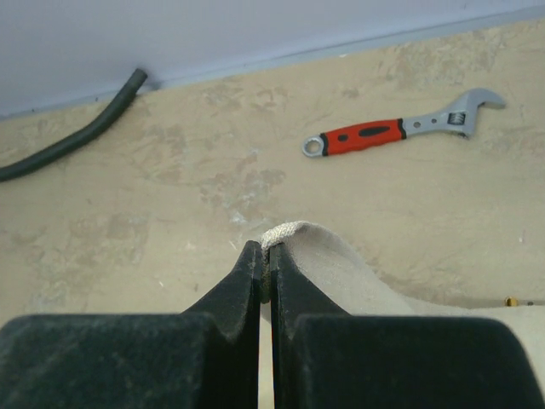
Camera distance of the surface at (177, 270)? 506 millimetres
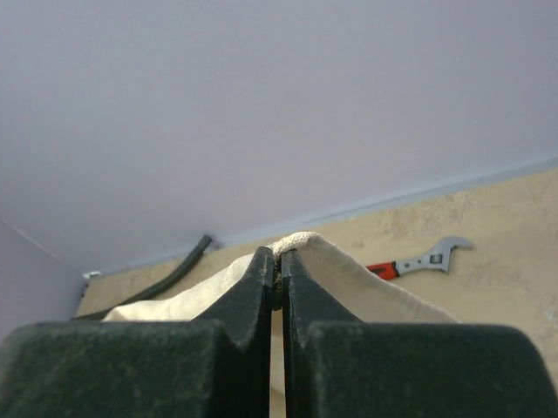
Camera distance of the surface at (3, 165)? 743 millimetres
